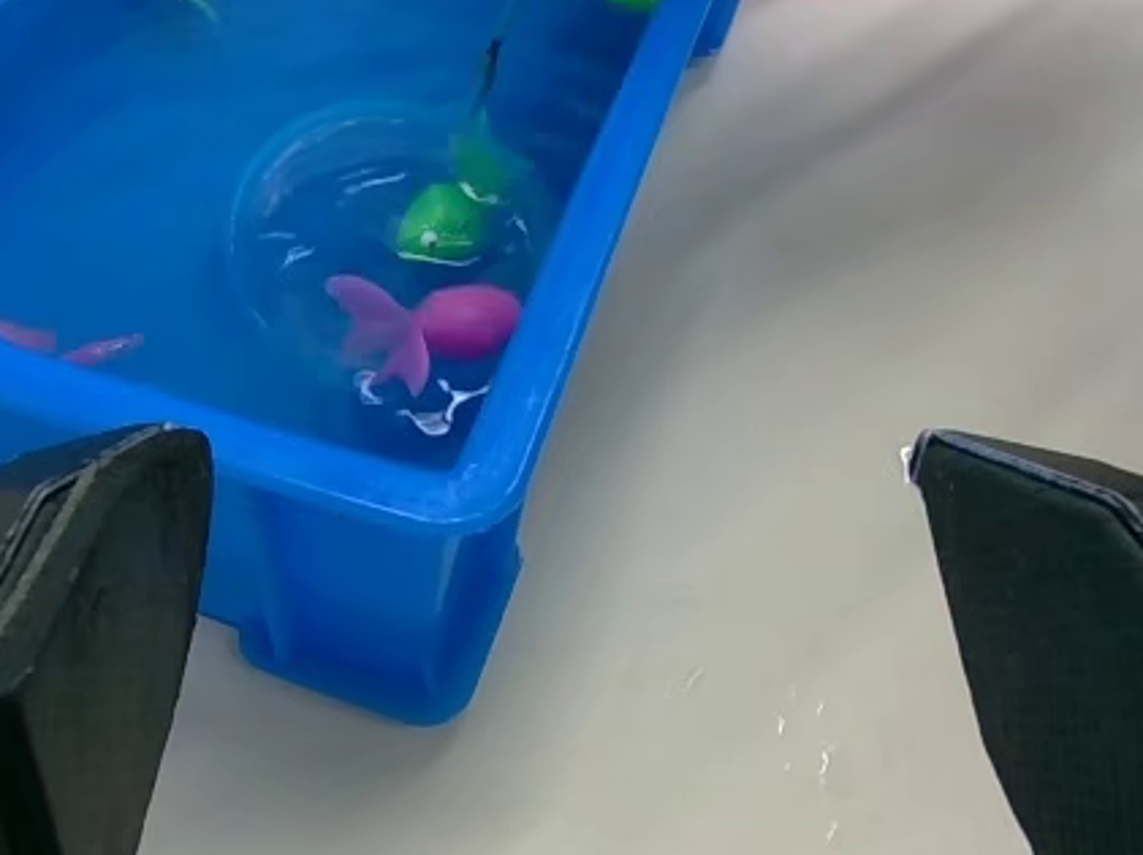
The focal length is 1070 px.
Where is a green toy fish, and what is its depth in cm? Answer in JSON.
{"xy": [441, 223], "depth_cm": 25.5}
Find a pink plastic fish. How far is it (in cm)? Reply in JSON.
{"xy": [465, 321], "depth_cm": 24.0}
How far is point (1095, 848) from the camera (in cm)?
7.2
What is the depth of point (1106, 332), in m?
0.286
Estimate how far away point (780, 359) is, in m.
0.268
